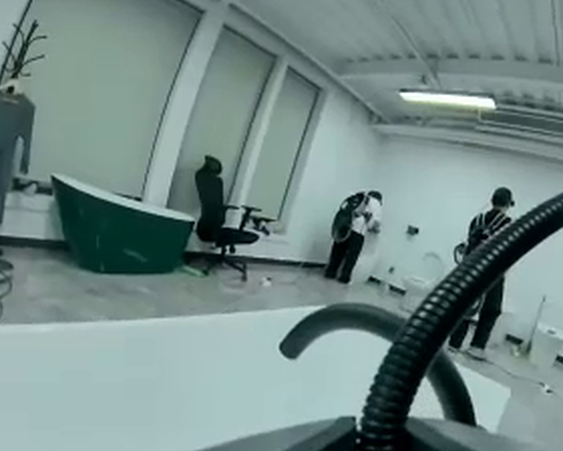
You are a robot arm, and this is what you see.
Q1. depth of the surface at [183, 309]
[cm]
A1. Depth: 211.4 cm.

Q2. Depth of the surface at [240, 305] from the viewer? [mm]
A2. The surface at [240, 305] sits about 2424 mm away.

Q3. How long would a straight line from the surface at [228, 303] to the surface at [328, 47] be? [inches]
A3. 122.3 in or so.

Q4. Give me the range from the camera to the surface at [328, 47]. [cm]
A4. It's about 349.4 cm away.

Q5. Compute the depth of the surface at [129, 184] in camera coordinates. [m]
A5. Depth: 3.019 m.

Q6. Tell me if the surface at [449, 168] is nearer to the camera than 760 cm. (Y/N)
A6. Y

